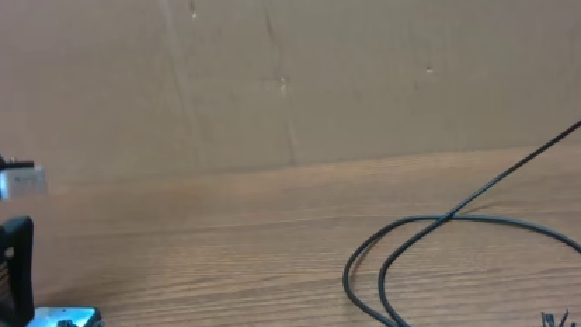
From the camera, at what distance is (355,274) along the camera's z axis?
405mm

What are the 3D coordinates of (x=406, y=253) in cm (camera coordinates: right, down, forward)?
(10.9, 8.5, 41.8)

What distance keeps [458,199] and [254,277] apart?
0.234m

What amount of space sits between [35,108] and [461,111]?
0.625 meters

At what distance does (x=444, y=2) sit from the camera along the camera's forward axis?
541mm

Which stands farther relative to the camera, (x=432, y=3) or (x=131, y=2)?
(x=131, y=2)

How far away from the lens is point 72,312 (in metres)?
0.421

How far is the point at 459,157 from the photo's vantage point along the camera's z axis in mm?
580

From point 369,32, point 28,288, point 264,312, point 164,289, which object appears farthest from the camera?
point 369,32

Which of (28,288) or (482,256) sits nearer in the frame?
(28,288)

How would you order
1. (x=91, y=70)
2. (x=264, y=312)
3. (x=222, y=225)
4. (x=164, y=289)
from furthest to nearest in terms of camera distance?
1. (x=91, y=70)
2. (x=222, y=225)
3. (x=164, y=289)
4. (x=264, y=312)

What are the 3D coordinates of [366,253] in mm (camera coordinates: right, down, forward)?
(74, 87, 431)

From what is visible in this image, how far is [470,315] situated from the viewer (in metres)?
0.330

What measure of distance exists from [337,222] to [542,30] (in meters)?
0.336

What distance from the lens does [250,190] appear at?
610 mm

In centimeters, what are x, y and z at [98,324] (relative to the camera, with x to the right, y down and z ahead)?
(-16.7, 14.2, 40.4)

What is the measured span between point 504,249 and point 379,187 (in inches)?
7.18

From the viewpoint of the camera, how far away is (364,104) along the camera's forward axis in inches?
23.94

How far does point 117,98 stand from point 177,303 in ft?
1.246

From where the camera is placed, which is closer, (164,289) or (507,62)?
(164,289)

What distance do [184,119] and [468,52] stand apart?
398 millimetres

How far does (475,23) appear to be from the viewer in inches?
21.31

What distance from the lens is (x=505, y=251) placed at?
1.275 ft
